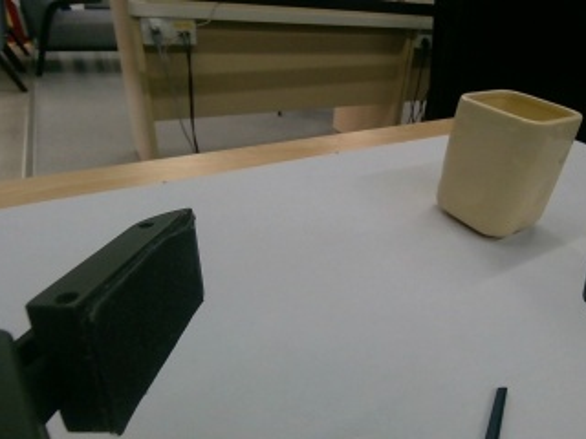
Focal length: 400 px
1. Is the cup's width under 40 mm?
no
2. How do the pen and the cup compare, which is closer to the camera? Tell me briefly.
Looks like the pen.
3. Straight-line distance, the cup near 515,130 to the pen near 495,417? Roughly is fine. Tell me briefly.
Approximately 206 mm.
